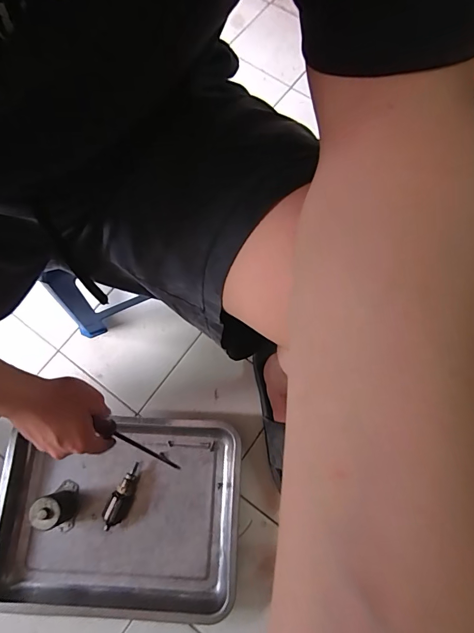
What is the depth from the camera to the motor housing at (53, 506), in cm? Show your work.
Edges: (66, 480), (66, 531)
Real span across the view ~ 8.2 cm
Span in pixels = 531 - 480 = 51 px
Focal length ~ 380 px
Depth = focal length * real span / span in pixels = 380 * 8.2 / 51 = 61.1 cm
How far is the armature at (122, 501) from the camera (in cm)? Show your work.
Edges: (139, 463), (105, 531)
Real span across the view ~ 12.8 cm
Span in pixels = sqrt((139 - 105)**2 + (531 - 463)**2) = 76 px
Depth = focal length * real span / span in pixels = 380 * 12.8 / 76 = 64.0 cm
